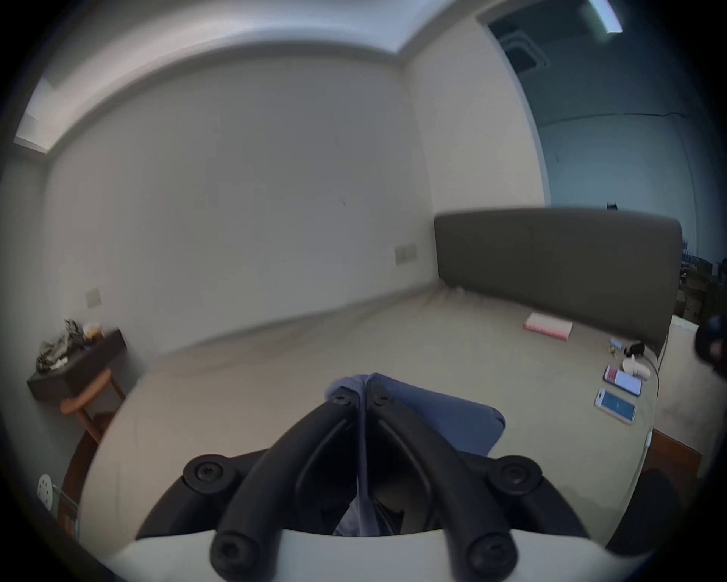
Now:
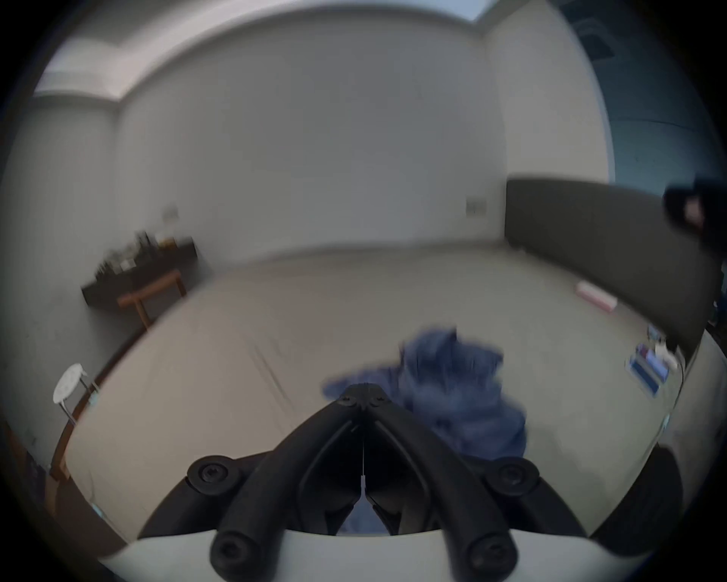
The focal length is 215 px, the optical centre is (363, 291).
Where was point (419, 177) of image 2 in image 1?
[341, 235]
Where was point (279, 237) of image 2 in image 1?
[204, 321]
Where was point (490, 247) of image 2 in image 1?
[428, 294]
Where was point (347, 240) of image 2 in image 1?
[275, 316]
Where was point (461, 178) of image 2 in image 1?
[386, 227]
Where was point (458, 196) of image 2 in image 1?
[386, 247]
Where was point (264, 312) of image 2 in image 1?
[199, 430]
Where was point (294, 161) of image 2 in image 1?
[208, 236]
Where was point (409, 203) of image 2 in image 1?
[335, 265]
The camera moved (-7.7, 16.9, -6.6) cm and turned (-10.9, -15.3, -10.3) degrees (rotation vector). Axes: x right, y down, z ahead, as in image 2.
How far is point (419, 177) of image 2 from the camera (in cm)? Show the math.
Same point in image 1: (341, 235)
Lens distortion: too large to triangulate
Estimated depth ≈ 120.0 cm
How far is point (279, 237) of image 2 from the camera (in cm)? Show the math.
Same point in image 1: (204, 321)
Lens distortion: too large to triangulate
Estimated depth ≈ 127.6 cm
